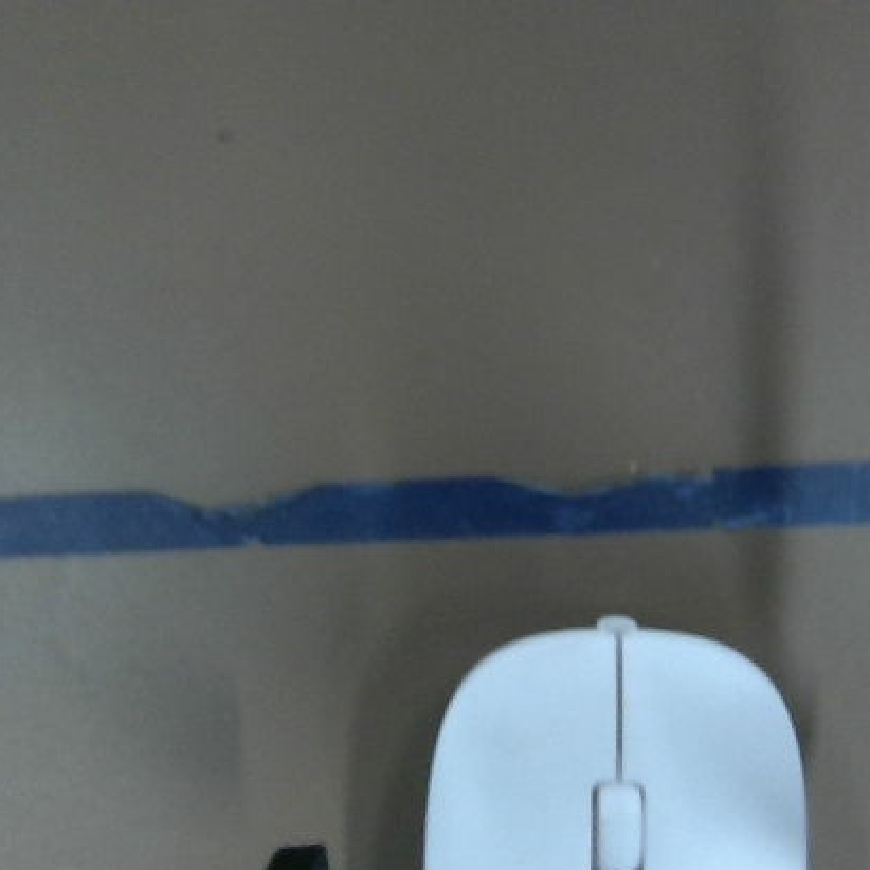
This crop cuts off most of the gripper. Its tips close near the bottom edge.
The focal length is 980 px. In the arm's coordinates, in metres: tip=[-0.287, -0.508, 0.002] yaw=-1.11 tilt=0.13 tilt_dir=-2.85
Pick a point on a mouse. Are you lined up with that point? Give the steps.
Mouse: pixel (619, 852)
Going straight down, the gripper lands at: (622, 862)
Error right in the picture ≈ -0.001 m
Error up in the picture ≈ 0.013 m
Picture right, in the arm's axes = (cos(yaw), sin(yaw)) = (cos(-1.11), sin(-1.11)) = (0.445, -0.896)
Picture up, in the arm's axes = (-sin(yaw), cos(yaw)) = (0.896, 0.445)
Move = error right × picture right + error up × picture up = -0.001 × (0.445, -0.896) + 0.013 × (0.896, 0.445) = (0.011, 0.007) m
Target = tip + move = (-0.287, -0.508) + (0.011, 0.007) = (-0.276, -0.501) m
Length of the move = √(0.011² + 0.007²) = 0.013 m
Lined up (within 0.02 m)? 0.013 < 0.02, so yes
